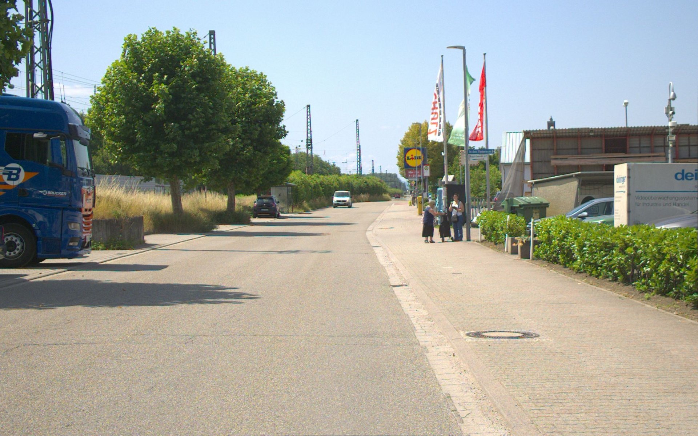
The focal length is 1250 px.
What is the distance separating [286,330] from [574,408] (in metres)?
6.10

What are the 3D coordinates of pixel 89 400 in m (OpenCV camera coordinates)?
(-1.93, 1.40, 9.36)

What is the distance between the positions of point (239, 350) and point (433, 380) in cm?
257

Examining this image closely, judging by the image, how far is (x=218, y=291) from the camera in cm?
2003

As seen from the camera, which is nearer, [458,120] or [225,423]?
[225,423]

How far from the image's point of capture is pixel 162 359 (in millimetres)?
11794

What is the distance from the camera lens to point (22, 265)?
27.4m

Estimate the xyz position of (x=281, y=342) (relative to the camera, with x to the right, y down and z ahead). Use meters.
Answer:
(-0.69, 1.36, 13.22)

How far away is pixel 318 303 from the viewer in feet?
59.0

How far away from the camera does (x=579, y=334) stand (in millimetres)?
13587

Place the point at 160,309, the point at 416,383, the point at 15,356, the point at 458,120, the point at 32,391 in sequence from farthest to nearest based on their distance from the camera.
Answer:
the point at 458,120, the point at 160,309, the point at 15,356, the point at 416,383, the point at 32,391

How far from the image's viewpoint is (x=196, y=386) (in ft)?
33.0

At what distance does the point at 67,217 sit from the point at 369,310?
12071 millimetres

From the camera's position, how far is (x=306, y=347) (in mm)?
12844

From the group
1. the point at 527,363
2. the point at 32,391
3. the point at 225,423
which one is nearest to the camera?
the point at 225,423

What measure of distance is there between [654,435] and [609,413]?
779mm

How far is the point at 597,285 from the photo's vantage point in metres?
21.0

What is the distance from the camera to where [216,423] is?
854 centimetres

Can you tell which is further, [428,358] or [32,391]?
[428,358]

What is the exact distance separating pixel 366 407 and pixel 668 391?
2.31m

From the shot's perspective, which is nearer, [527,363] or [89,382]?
[89,382]

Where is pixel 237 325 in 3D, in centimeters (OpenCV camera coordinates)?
(-132, 133, 1500)

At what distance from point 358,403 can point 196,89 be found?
45765 mm
